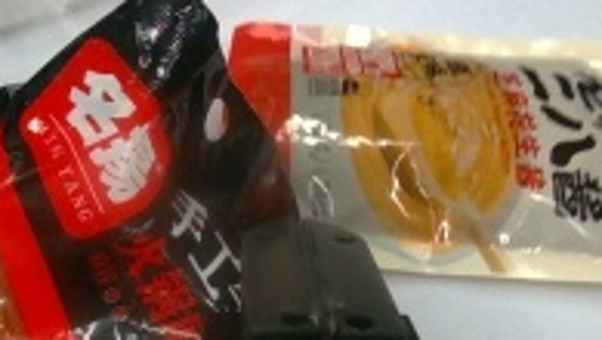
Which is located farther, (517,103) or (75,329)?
(517,103)

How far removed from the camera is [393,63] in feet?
0.72

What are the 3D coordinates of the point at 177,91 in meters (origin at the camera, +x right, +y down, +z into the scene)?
(-0.025, -0.015, 0.134)

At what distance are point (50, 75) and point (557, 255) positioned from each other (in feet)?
0.46

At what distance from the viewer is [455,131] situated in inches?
7.84

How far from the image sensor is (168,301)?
11.5 centimetres

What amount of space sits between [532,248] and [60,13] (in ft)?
0.57

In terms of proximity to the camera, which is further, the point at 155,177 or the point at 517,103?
the point at 517,103

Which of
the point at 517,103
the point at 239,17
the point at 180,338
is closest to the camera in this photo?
the point at 180,338

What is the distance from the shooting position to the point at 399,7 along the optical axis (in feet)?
0.85

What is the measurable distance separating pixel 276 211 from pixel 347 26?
130mm

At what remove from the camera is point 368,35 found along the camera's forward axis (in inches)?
9.28

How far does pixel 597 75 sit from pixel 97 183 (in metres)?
0.17

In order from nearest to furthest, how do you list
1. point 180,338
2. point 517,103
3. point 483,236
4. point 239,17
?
1. point 180,338
2. point 483,236
3. point 517,103
4. point 239,17

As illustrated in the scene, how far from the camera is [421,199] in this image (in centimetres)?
18.9

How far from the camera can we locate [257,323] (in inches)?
3.18

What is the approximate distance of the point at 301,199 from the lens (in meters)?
0.18

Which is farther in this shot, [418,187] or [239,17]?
[239,17]

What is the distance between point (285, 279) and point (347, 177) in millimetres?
98

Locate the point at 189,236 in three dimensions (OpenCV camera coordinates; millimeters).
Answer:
(-21, 12, 123)

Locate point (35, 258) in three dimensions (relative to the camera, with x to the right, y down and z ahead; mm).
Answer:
(-51, 17, 123)

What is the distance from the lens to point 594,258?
189 millimetres

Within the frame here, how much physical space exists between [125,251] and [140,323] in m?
0.01
